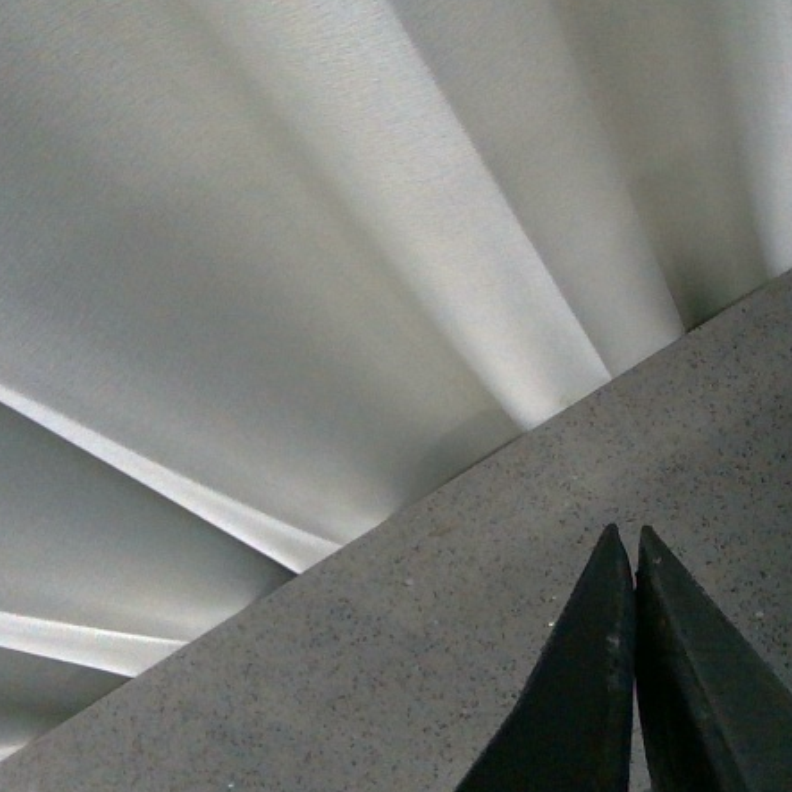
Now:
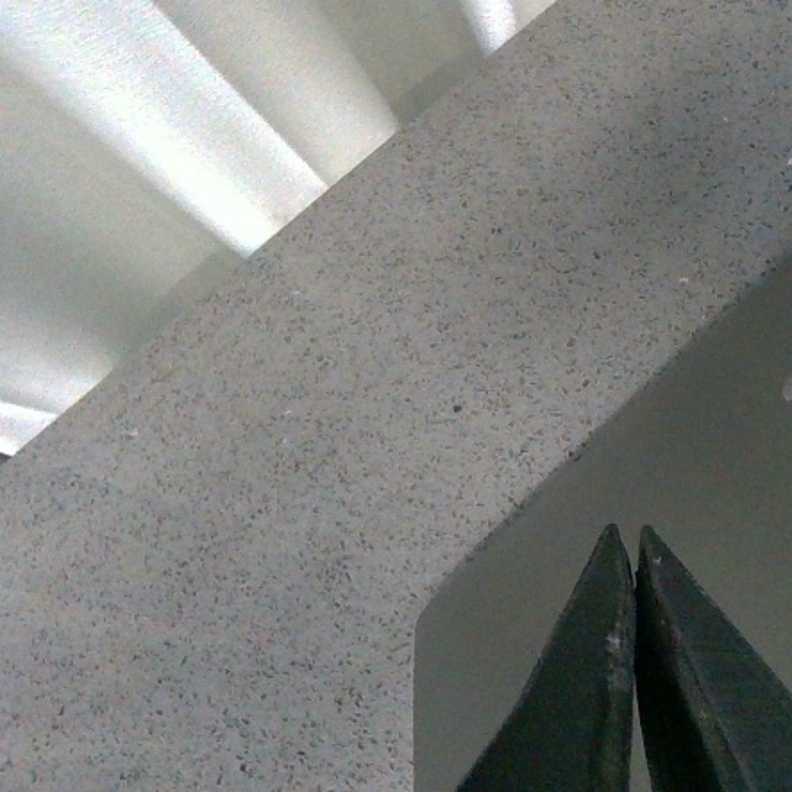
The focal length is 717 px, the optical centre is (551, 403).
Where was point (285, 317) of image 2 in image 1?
[561, 499]
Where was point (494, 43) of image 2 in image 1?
[784, 265]
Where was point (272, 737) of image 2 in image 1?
out of view
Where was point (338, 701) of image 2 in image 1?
out of view
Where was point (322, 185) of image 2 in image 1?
[607, 375]
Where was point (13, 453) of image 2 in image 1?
[299, 572]
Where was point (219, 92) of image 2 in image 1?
[554, 306]
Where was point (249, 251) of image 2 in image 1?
[530, 425]
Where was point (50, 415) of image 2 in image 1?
[335, 545]
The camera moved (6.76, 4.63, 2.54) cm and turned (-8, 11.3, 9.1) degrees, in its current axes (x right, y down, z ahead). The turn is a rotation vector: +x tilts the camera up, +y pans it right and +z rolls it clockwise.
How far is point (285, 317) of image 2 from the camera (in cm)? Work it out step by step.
Same point in image 1: (561, 499)
Lens distortion: small
With the camera's turn undone = (561, 499) rotated by (8, -11.3, -9.1) degrees = (426, 408)
Shift in x = 426 - 285 = 141 px
Pixels from centre = 426 - 551 = -125 px
Depth = (focal length * move right - pixels from centre * move ahead) / shift = (717 * 6.76 - (-125) * 2.54) / 141 = (4846.92 - (-317.5)) / 141 = 5164.42 / 141 = 36.6 cm
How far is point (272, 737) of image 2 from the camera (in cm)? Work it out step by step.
Same point in image 1: out of view, so can't triangulate
Estimated depth ≈ 27.6 cm
